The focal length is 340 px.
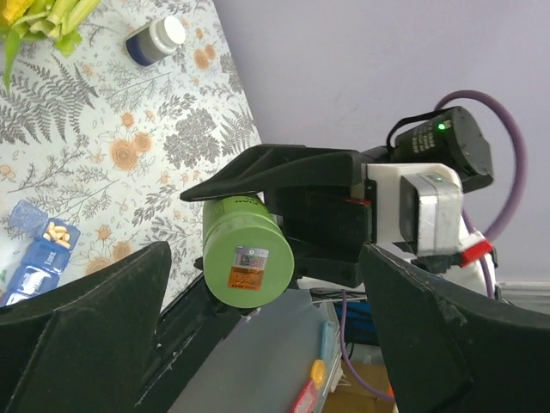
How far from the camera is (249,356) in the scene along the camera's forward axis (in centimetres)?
68.9

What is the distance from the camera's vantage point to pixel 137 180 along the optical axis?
19.88 inches

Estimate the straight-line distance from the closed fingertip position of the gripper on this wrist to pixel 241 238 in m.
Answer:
0.033

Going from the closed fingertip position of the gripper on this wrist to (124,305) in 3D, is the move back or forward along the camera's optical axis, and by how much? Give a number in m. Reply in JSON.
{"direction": "back", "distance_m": 0.047}

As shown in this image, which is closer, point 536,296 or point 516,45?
point 516,45

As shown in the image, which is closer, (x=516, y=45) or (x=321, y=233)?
(x=321, y=233)

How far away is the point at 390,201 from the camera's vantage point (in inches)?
9.00

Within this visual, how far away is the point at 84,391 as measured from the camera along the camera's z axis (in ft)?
0.267

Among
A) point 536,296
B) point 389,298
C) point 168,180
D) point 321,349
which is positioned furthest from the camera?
point 321,349

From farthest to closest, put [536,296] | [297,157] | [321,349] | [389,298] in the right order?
1. [321,349]
2. [536,296]
3. [297,157]
4. [389,298]

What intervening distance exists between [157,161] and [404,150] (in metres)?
0.395

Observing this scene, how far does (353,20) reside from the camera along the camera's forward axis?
0.648 m

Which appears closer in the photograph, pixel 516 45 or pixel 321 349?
pixel 516 45

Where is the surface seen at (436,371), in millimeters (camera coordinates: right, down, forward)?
(41, 40, 82)

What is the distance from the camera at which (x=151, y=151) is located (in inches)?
21.02

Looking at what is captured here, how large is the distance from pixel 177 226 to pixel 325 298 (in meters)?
0.550

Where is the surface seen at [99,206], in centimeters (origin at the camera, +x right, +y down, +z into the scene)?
(-22.7, -0.5, 45.0)

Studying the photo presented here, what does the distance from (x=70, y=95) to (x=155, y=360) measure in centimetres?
38.8

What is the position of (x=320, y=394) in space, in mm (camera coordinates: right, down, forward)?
(142, 505, 915)

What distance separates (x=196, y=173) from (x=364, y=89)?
1.270ft

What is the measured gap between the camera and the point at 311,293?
0.957 m

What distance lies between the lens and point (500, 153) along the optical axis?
2.098ft

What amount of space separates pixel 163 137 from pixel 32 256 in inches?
10.81

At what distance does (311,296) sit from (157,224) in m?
0.562

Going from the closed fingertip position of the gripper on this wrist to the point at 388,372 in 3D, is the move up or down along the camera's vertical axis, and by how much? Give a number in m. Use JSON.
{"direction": "down", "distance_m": 0.039}

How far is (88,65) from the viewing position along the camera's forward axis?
45.7cm

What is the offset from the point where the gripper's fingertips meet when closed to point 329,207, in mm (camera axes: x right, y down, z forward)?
(46, -19, 99)
